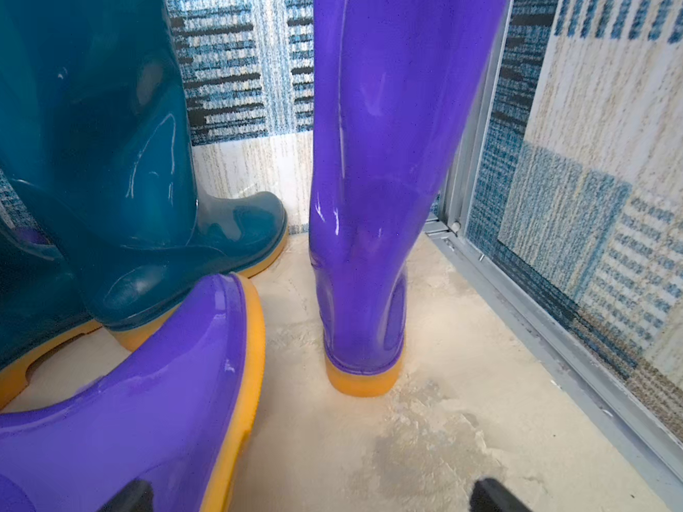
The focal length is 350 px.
Which edge should a side-to-side scan start from, right or left, if the tall purple rain boot seen at (398, 52) is meant to come ahead of the teal boot seen at (61, 76)?
=> right
Which side of the teal boot seen at (61, 76) would I tap, right or left as seen in the image, to move it farther from the tall purple rain boot seen at (398, 52)?
=> right
